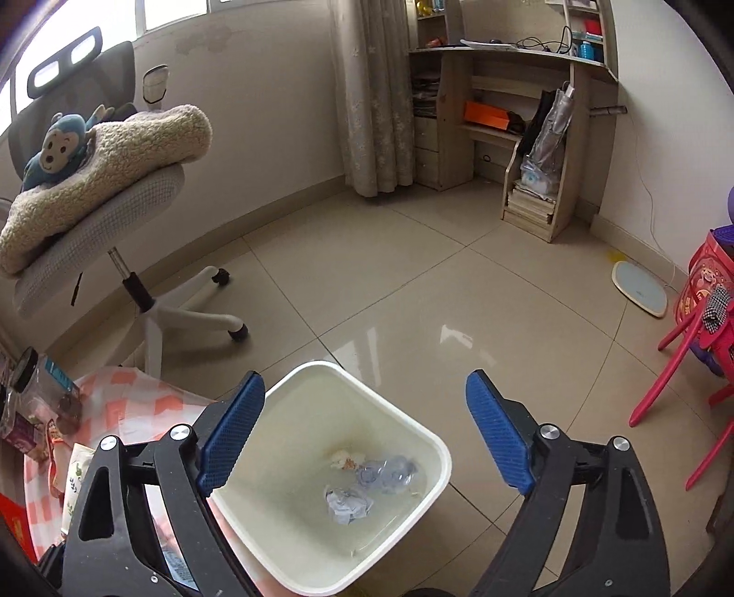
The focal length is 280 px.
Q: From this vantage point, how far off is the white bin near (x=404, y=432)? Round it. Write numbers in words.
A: Eleven inches.
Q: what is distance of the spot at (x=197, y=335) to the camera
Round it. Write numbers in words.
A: Thirty inches.
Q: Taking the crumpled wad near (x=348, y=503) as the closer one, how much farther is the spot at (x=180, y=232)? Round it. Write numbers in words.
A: Twenty-five inches.
